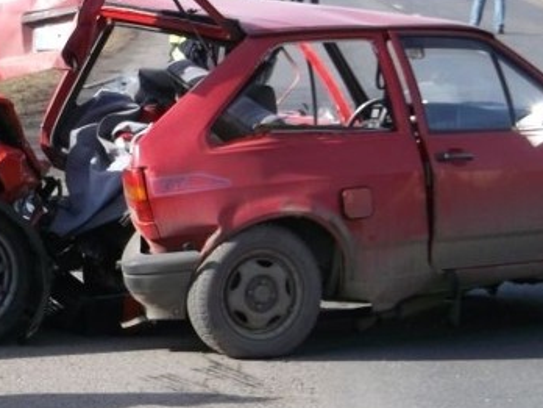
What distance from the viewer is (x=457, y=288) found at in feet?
26.4

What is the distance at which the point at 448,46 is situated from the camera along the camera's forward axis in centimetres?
821

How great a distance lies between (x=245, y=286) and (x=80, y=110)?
5.21ft

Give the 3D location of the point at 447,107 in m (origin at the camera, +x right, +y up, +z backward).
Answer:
(0.82, 0.45, -8.07)

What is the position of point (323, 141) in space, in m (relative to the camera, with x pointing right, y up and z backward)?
(0.23, 0.28, -7.72)

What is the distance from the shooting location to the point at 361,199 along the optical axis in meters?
7.68

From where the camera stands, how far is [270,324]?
7657mm

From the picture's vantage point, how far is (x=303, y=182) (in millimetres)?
7583

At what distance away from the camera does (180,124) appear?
742 cm

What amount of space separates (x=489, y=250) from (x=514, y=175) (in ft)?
1.21

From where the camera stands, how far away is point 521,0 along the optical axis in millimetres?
39800

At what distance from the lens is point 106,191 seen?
8.10 m

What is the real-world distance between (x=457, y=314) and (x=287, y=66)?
56.6 inches

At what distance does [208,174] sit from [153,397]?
1.04 meters

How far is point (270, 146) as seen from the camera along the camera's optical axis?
298 inches

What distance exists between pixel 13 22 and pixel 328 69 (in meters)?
6.41

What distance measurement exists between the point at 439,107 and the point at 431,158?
304 mm

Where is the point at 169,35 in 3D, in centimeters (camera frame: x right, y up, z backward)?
(-48, 80, -807)
